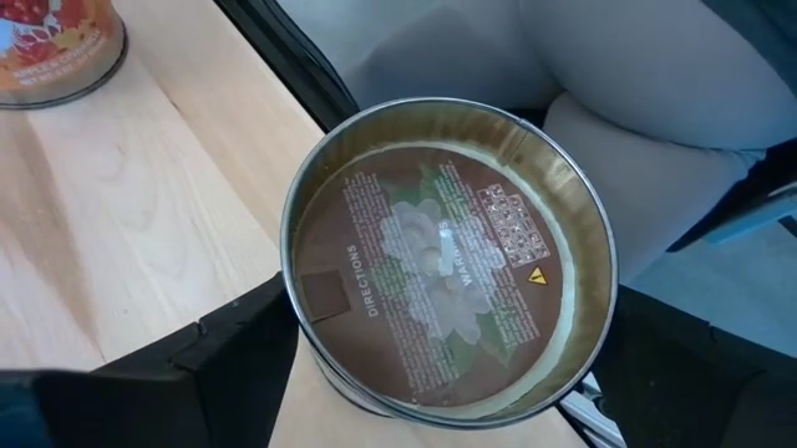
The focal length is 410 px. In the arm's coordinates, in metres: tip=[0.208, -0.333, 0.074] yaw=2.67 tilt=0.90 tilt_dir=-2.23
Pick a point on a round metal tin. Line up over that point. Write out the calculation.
Round metal tin: at (450, 260)
Where the gripper would land: (438, 298)
Gap right in the image ≈ -0.001 m
Gap up in the image ≈ 0.004 m
Image right, in the arm's axes = (cos(yaw), sin(yaw)) = (cos(2.67), sin(2.67)) = (-0.891, 0.454)
Image up, in the arm's axes = (-sin(yaw), cos(yaw)) = (-0.454, -0.891)
Move = gap right × image right + gap up × image up = -0.001 × (-0.891, 0.454) + 0.004 × (-0.454, -0.891) = (-0.001, -0.004) m
Target = tip + move = (0.208, -0.333) + (-0.001, -0.004) = (0.207, -0.337) m
Distance to move = √((-0.001)² + (-0.004)²) = 0.004 m
Lined up before the move (within 0.02 m)? 0.004 < 0.02, so yes
